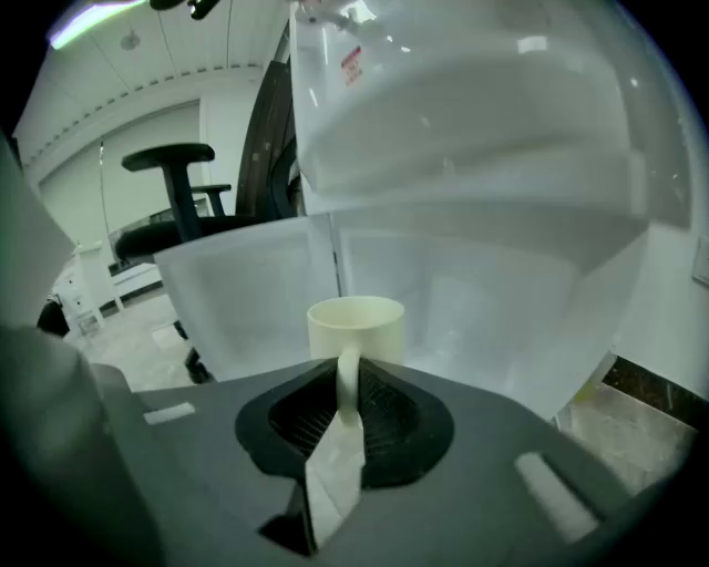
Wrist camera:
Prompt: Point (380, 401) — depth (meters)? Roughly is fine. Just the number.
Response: 0.08

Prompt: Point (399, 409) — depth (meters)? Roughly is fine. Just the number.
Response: 0.07

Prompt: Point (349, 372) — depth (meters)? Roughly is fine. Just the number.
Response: 0.10

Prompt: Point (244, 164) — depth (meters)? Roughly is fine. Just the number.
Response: 0.81

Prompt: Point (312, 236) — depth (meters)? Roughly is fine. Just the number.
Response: 0.22

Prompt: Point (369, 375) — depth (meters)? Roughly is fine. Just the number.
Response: 0.09

